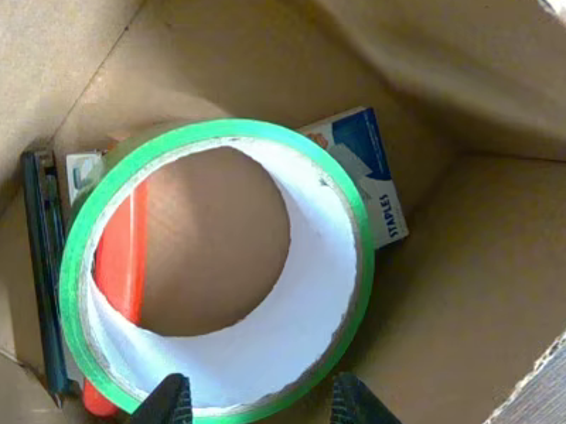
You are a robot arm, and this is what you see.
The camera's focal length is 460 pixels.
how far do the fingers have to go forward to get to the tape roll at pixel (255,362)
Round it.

5 cm

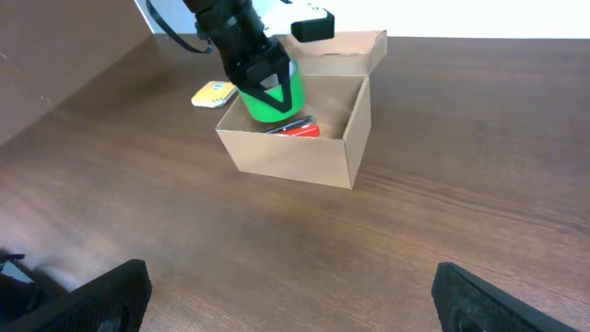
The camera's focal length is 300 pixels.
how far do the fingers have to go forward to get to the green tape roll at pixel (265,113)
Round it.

34 cm

